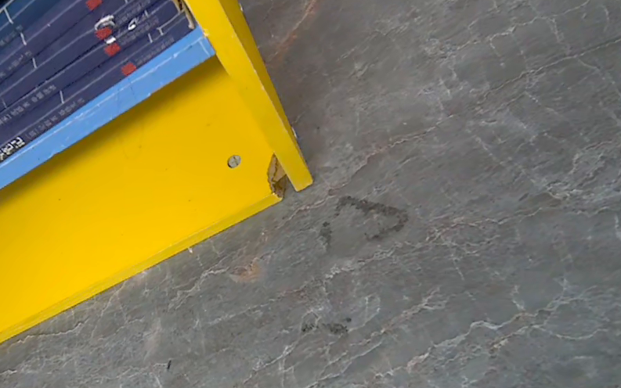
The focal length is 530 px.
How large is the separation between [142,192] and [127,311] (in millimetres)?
84

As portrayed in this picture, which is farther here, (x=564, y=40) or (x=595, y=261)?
(x=564, y=40)

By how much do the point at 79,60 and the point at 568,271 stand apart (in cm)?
25.5

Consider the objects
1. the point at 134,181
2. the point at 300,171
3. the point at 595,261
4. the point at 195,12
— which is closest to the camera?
the point at 195,12

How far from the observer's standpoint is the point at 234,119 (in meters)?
0.381

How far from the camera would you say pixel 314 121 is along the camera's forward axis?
37.6 cm

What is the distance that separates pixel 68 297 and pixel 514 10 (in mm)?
339

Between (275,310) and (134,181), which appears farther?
(134,181)

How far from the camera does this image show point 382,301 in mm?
312

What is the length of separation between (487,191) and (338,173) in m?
0.083

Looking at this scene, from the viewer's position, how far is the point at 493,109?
1.142 ft

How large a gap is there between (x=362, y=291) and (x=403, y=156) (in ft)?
0.273

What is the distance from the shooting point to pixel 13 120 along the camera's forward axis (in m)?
0.225

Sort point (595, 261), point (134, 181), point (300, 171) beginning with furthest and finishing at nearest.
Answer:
point (134, 181), point (300, 171), point (595, 261)

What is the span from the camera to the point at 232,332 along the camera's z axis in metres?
0.323

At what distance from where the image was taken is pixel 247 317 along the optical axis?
326mm

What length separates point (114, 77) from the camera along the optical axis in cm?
23.1

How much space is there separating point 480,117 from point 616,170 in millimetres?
70

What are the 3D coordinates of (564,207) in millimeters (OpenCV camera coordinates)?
(124, 9, 314)

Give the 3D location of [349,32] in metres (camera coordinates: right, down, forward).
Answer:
(0.021, -0.104, 0.401)

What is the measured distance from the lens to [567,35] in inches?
14.09

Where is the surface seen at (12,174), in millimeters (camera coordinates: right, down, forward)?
(-148, -10, 237)

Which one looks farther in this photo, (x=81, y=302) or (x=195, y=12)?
(x=81, y=302)
